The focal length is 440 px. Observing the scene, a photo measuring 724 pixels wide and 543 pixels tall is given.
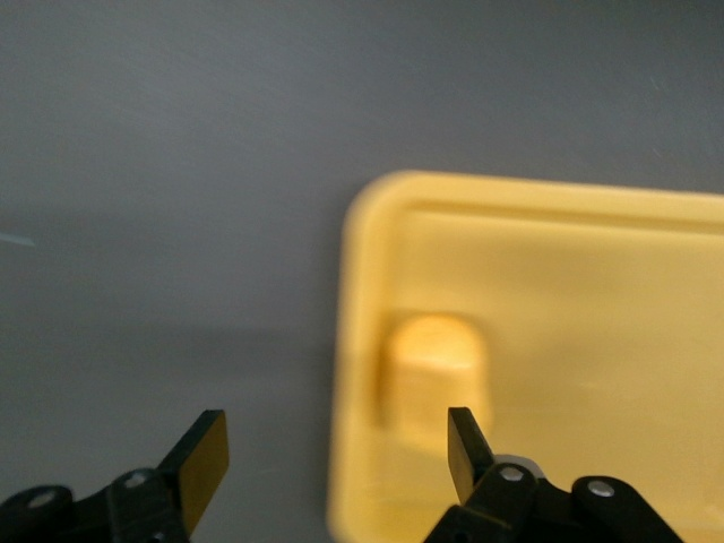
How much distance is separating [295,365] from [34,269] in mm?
180

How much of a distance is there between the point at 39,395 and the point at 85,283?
0.094 metres

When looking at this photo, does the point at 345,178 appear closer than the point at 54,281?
Yes

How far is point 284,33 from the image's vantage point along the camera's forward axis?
0.795 ft

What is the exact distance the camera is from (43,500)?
0.099 m

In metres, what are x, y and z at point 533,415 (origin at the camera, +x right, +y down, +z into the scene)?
(0.114, 0.095, 0.297)

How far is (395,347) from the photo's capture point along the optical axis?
0.255 metres

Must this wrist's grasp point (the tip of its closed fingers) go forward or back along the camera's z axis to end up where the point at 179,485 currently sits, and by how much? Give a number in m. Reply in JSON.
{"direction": "back", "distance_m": 0.048}

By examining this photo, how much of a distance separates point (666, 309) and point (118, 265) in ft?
1.152

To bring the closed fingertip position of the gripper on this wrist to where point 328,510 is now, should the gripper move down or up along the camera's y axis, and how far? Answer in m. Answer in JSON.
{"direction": "down", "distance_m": 0.112}

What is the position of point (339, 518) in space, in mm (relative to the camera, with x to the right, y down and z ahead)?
(-18, 167, 300)

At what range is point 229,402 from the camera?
0.992ft

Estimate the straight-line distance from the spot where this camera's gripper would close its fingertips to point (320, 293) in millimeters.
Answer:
129

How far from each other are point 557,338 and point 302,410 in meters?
0.176

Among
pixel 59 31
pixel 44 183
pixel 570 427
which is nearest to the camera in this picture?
pixel 59 31

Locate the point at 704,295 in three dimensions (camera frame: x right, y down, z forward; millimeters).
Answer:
(214, 12, 274)

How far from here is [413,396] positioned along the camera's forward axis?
248mm

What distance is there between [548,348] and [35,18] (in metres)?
0.360

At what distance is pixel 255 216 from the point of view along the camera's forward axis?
26.9 cm

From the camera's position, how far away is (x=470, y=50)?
0.242 metres

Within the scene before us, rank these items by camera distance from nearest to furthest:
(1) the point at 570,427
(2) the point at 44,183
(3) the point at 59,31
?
(3) the point at 59,31
(2) the point at 44,183
(1) the point at 570,427

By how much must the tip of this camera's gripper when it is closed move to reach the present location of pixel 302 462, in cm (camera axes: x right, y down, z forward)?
(-3.5, 7.1, 15.0)

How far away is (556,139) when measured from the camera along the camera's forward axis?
0.253 meters

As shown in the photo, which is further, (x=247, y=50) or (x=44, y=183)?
(x=44, y=183)

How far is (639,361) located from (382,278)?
0.179 m

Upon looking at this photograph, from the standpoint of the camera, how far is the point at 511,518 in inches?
3.48
